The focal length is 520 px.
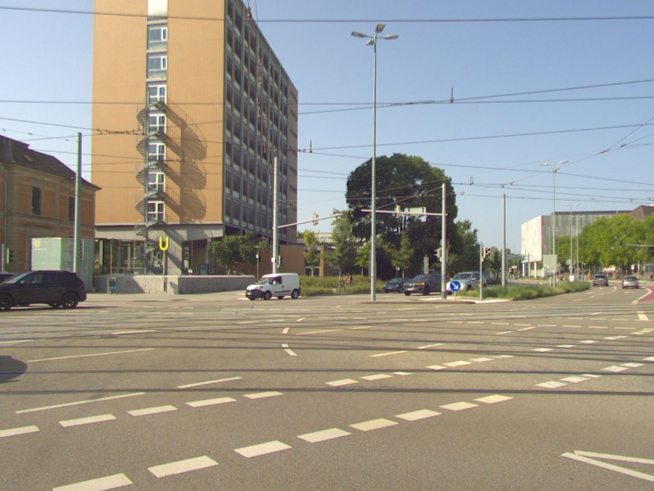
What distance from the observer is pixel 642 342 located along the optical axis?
504 inches

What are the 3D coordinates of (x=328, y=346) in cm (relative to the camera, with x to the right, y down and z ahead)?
(3, 226, 1197)

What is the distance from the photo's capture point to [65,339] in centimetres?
1298

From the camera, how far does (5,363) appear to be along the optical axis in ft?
30.3

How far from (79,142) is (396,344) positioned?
92.1 feet

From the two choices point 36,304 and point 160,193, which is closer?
point 36,304

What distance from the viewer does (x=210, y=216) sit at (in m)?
64.0

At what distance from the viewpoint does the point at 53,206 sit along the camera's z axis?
50113 millimetres

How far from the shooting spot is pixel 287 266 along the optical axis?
2638 inches

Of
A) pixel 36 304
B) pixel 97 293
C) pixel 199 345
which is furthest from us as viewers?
pixel 97 293

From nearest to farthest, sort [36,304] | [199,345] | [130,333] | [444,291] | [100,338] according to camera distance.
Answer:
1. [199,345]
2. [100,338]
3. [130,333]
4. [36,304]
5. [444,291]

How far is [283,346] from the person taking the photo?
39.4 ft

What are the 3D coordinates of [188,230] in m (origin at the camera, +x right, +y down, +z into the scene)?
(-17.37, -1.74, 64.78)

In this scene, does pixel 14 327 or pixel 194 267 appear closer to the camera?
pixel 14 327

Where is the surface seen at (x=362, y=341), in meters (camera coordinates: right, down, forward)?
(0.87, 2.29, 12.77)

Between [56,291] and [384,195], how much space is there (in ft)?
196

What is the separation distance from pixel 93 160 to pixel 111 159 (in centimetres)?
253

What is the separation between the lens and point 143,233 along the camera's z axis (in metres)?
65.6

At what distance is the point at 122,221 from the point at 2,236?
21.3m

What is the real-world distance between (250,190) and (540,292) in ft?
157

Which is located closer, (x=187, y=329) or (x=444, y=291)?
(x=187, y=329)

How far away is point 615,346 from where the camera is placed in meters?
12.1

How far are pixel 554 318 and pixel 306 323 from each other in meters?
9.54
